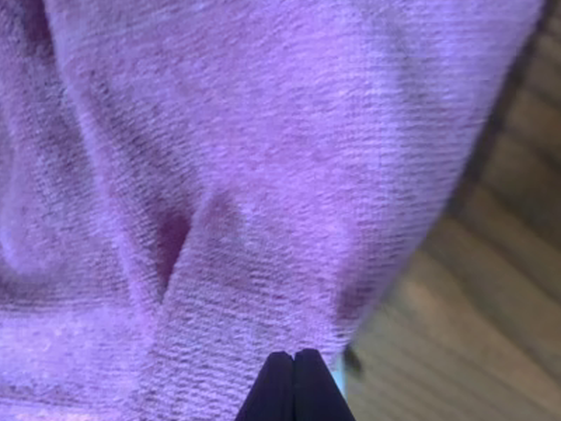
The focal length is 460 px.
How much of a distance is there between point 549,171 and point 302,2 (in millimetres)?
84

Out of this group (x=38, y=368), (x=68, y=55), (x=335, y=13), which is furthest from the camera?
(x=38, y=368)

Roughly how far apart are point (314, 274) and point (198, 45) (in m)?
0.068

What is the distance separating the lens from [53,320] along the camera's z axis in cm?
16.5

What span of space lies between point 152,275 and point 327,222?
5.9 cm

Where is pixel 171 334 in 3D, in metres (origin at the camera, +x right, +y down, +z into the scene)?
(-0.031, 0.036, 0.131)

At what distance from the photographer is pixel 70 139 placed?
147 millimetres

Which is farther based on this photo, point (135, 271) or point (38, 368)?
point (38, 368)

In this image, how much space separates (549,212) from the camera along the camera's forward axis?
0.424 feet

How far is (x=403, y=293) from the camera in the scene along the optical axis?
0.467 ft

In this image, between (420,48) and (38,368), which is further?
(38,368)

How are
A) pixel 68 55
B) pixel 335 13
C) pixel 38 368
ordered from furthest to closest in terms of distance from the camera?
pixel 38 368 → pixel 68 55 → pixel 335 13

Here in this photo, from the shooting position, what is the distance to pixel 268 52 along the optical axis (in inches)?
4.42

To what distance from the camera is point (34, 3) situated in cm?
13.6

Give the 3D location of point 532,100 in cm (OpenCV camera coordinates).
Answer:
(7.0, -3.1, 12.5)

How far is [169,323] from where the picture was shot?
0.132 metres

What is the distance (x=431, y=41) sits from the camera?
0.345 feet

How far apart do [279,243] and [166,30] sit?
0.064 metres

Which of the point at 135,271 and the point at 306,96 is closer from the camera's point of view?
the point at 306,96

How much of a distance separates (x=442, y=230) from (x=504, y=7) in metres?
0.062

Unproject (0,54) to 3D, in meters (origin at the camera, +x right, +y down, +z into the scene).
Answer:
(-0.087, -0.049, 0.143)

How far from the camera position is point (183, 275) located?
13.4cm

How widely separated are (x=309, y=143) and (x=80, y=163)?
0.079 metres
